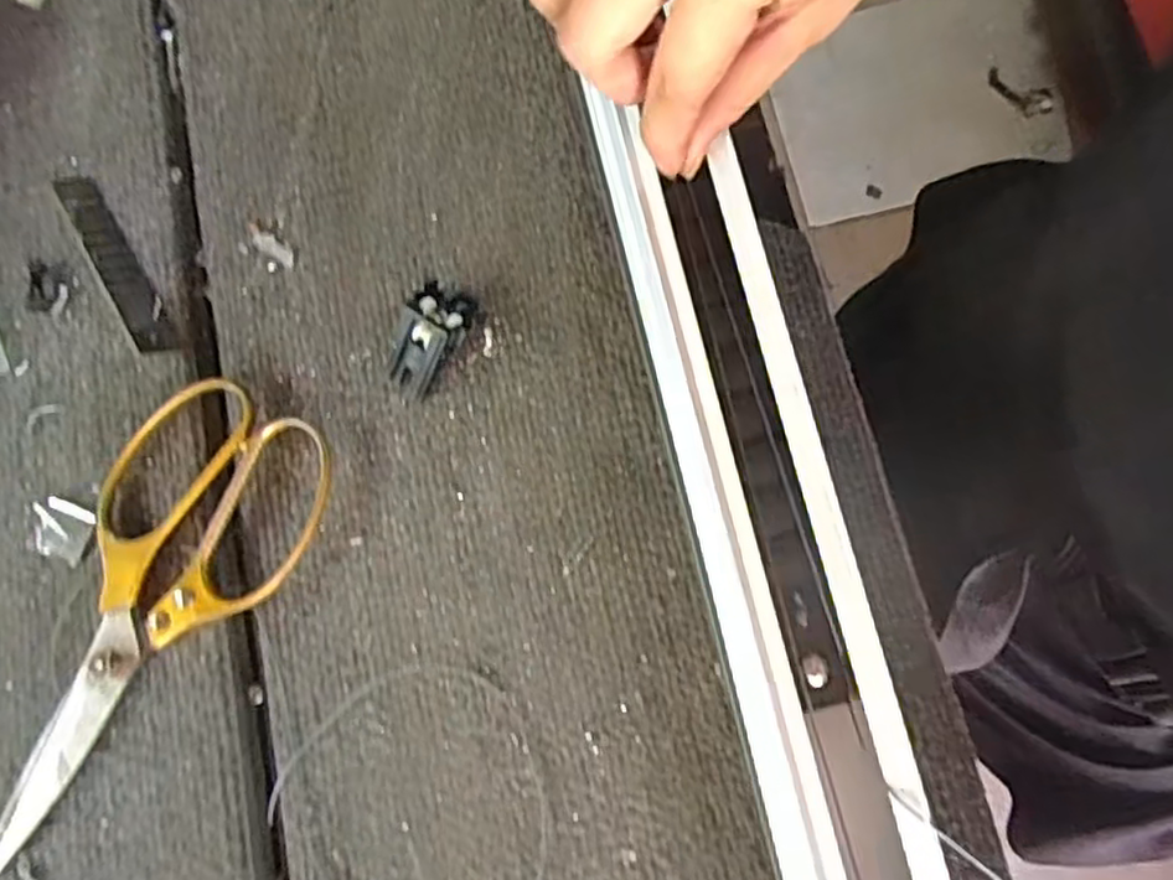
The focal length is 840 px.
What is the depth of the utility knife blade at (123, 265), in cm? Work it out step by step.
Opposite edges: (70, 177), (163, 352)
Physical span: about 8.7 cm
Span in pixels = sqrt((163 - 70)^2 + (352 - 177)^2) = 198 px
Distance from the camera = focal length * physical span / span in pixels = 840 * 8.7 / 198 = 36.9 cm
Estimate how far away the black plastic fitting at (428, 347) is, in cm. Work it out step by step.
Opposite edges: (461, 289), (401, 392)
Physical span: about 4.8 cm
Span in pixels = sqrt((461 - 401)^2 + (392 - 289)^2) = 119 px
Distance from the camera = focal length * physical span / span in pixels = 840 * 4.8 / 119 = 33.9 cm
